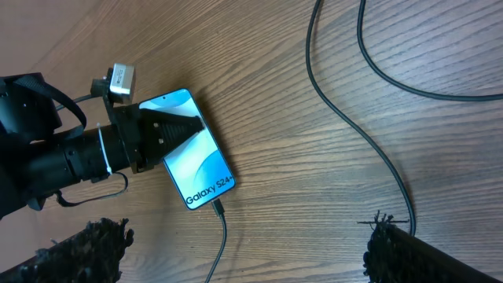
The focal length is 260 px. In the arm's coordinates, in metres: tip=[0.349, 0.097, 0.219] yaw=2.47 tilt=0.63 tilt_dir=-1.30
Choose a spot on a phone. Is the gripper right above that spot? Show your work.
Phone: at (196, 165)
Spot straight below the gripper: (351, 158)
Gap right in the picture ≈ -0.191 m
Gap up in the picture ≈ -0.019 m
Picture right, in the arm's axes = (cos(yaw), sin(yaw)) = (cos(2.47), sin(2.47)) = (-0.783, 0.622)
Picture up, in the arm's axes = (-sin(yaw), cos(yaw)) = (-0.622, -0.783)
Move = gap right × picture right + gap up × picture up = -0.191 × (-0.783, 0.622) + (-0.019) × (-0.622, -0.783) = (0.161, -0.104) m
Goal = tip + move = (0.349, 0.097) + (0.161, -0.104) = (0.510, -0.007) m
Length of the move = √(0.161² + (-0.104)²) = 0.192 m
Lined up (within 0.02 m)? 0.192 ≥ 0.02, so no
